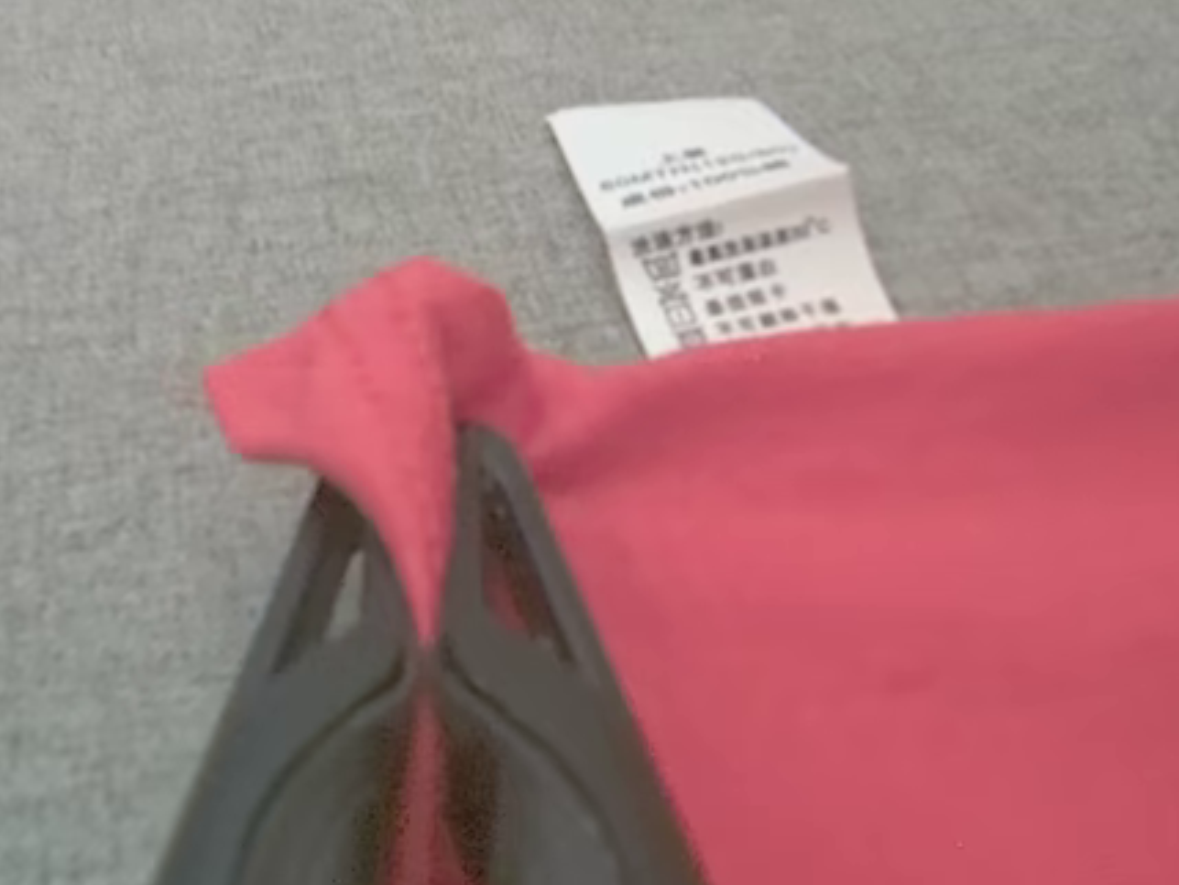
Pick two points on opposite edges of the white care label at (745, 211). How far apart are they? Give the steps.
True size ≈ 3.0 cm
Endpoints: (600, 234), (855, 194)
Size in the image = √((855 - 600)² + (234 - 194)²) = 258 px
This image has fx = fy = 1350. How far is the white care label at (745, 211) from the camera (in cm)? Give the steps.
Depth = focal length · true size / size in the image = 1350 · 3.0 / 258 = 15.7 cm
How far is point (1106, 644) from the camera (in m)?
0.112
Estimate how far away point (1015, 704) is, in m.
0.108
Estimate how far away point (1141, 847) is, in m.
0.101
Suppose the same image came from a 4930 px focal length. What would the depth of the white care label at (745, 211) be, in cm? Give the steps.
Depth = focal length · true size / size in the image = 4930 · 3.0 / 258 = 57.3 cm
